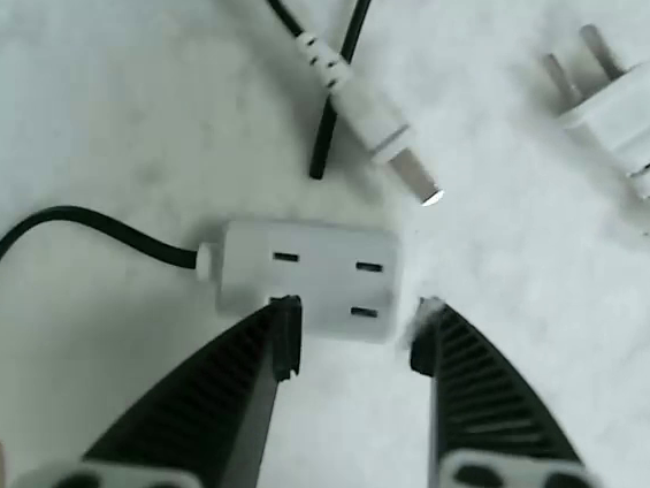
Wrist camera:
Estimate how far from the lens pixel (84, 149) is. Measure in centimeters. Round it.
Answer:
About 16 cm from the camera.
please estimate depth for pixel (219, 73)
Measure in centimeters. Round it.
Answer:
Close to 15 cm.
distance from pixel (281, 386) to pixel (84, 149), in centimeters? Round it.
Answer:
It's about 9 cm.
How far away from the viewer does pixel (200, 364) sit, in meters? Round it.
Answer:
The depth is 0.11 m.
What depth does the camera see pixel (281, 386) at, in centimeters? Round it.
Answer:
It's about 16 cm away.
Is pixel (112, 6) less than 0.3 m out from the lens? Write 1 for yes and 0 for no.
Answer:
1
